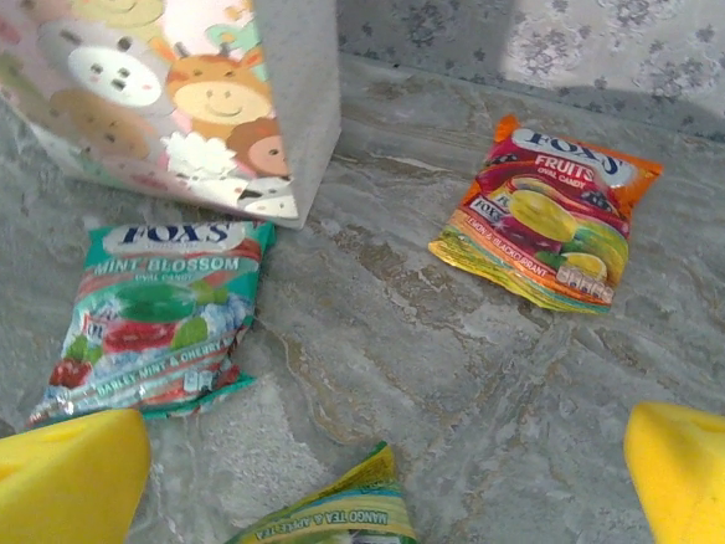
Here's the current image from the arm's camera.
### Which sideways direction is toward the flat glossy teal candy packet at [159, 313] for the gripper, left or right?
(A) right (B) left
(B) left

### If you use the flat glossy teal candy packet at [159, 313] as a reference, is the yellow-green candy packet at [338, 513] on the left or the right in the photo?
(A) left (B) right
(B) right

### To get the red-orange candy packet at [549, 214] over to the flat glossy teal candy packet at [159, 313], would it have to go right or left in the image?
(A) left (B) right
(A) left

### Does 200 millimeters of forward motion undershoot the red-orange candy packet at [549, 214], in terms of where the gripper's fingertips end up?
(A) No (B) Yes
(B) Yes

